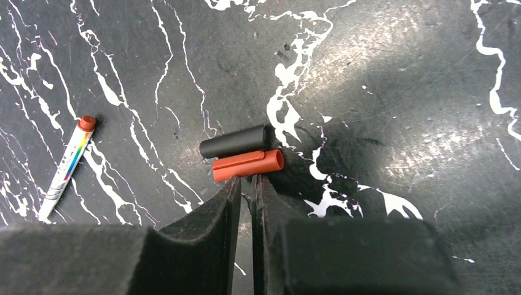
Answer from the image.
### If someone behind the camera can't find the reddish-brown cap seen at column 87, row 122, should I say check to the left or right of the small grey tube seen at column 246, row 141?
left

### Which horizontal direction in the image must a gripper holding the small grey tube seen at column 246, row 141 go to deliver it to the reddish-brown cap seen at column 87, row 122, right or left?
left

